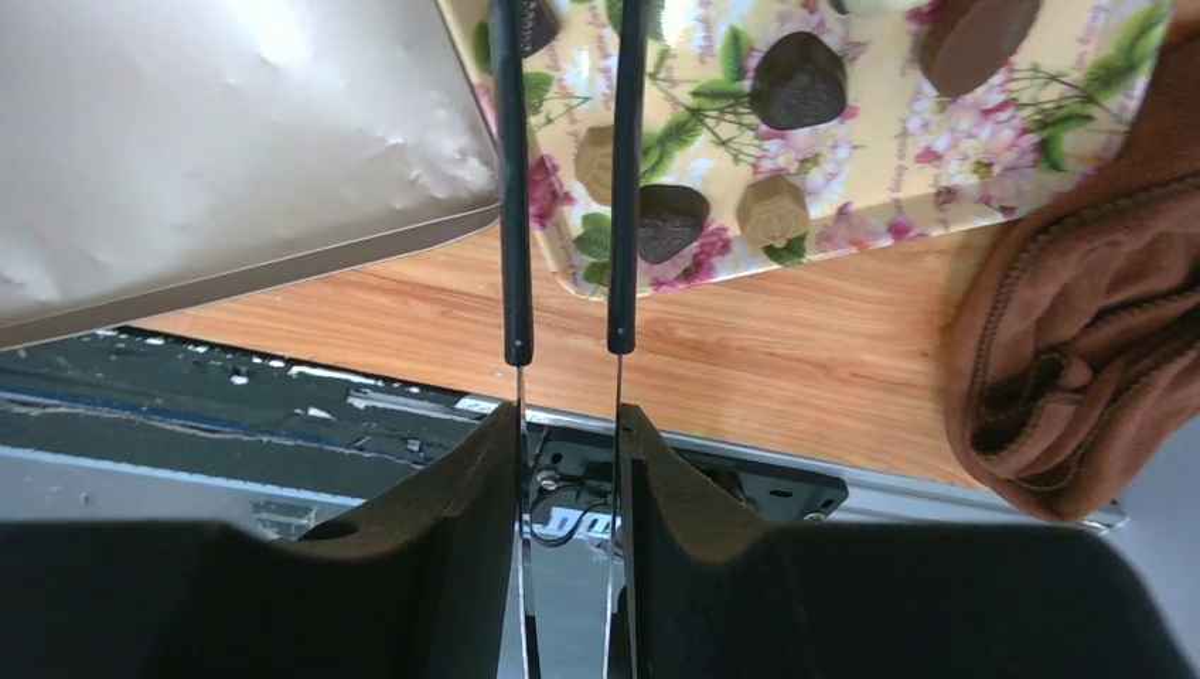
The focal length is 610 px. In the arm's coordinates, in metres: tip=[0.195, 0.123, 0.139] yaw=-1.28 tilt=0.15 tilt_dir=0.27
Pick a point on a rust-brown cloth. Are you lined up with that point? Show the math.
Rust-brown cloth: pixel (1073, 361)
Spot straight below the gripper: (579, 186)
Gap right in the picture ~ 0.229 m
Gap up in the picture ~ -0.080 m
Picture right, in the arm's axes = (cos(yaw), sin(yaw)) = (cos(-1.28), sin(-1.28)) = (0.287, -0.958)
Picture up, in the arm's axes = (-sin(yaw), cos(yaw)) = (0.958, 0.287)
Move = gap right * picture right + gap up * picture up = 0.229 * (0.287, -0.958) + (-0.080) * (0.958, 0.287) = (-0.011, -0.242) m
New position = tip + move = (0.195, 0.123) + (-0.011, -0.242) = (0.184, -0.119) m
Length of the move = sqrt((-0.011)**2 + (-0.242)**2) = 0.242 m
Lined up (within 0.02 m)? 0.242 >= 0.02, so no
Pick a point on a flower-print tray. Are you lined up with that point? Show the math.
Flower-print tray: pixel (927, 166)
Spot straight below the gripper: (579, 186)
Gap right in the picture ~ 0.135 m
Gap up in the picture ~ 0.009 m
Picture right, in the arm's axes = (cos(yaw), sin(yaw)) = (cos(-1.28), sin(-1.28)) = (0.287, -0.958)
Picture up, in the arm's axes = (-sin(yaw), cos(yaw)) = (0.958, 0.287)
Move = gap right * picture right + gap up * picture up = 0.135 * (0.287, -0.958) + 0.009 * (0.958, 0.287) = (0.047, -0.127) m
New position = tip + move = (0.195, 0.123) + (0.047, -0.127) = (0.242, -0.004) m
Length of the move = sqrt(0.047**2 + (-0.127)**2) = 0.135 m
Lined up (within 0.02 m)? 0.135 >= 0.02, so no
